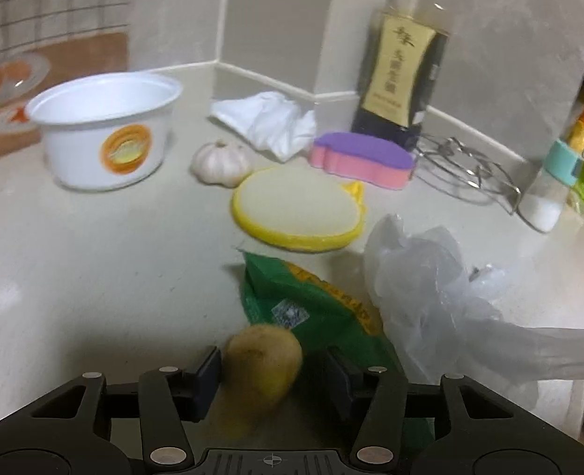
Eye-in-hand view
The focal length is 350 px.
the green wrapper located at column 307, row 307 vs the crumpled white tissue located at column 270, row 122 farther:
the crumpled white tissue
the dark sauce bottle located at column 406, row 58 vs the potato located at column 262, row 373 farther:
the dark sauce bottle
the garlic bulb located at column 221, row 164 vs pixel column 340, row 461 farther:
the garlic bulb located at column 221, row 164
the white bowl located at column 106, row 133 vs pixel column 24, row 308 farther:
the white bowl located at column 106, row 133
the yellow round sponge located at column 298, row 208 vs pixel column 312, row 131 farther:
pixel column 312, row 131
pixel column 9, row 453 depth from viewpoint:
44 millimetres
